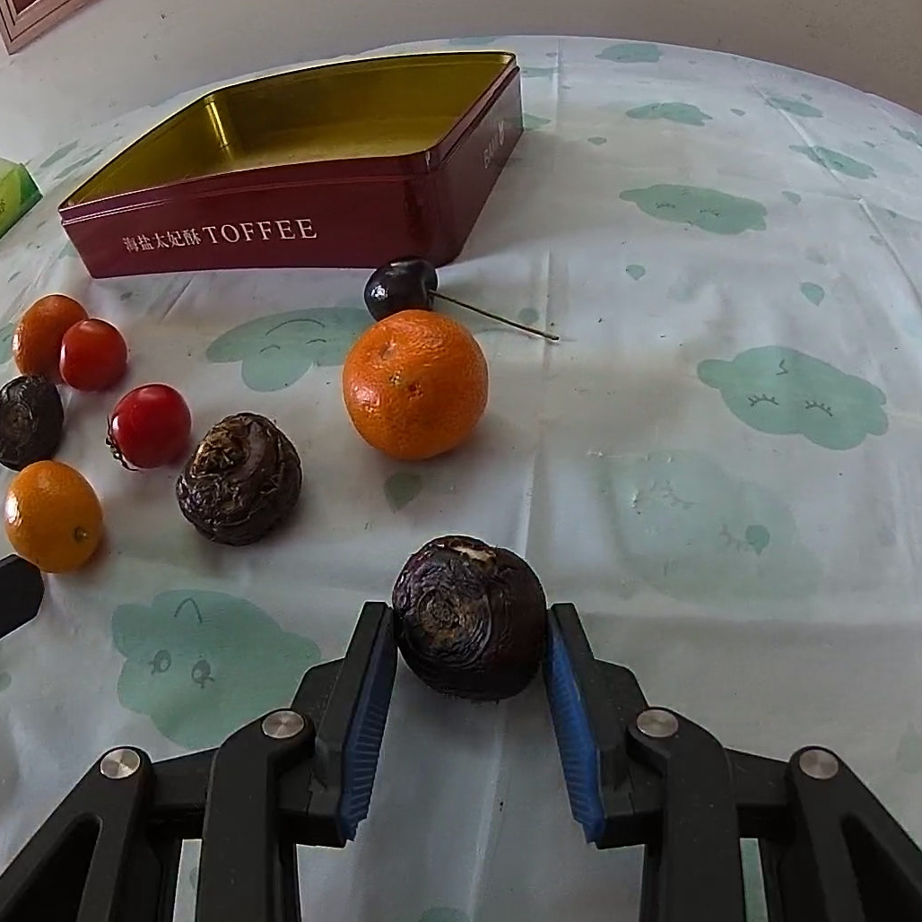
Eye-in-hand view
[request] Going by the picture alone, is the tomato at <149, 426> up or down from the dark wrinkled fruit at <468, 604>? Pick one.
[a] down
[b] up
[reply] b
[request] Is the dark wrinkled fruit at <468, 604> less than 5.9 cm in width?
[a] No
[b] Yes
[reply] b
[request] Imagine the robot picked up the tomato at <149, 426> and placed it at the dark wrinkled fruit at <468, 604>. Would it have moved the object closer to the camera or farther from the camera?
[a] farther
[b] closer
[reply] b
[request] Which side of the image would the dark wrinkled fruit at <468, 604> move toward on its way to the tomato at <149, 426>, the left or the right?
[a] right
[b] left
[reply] b
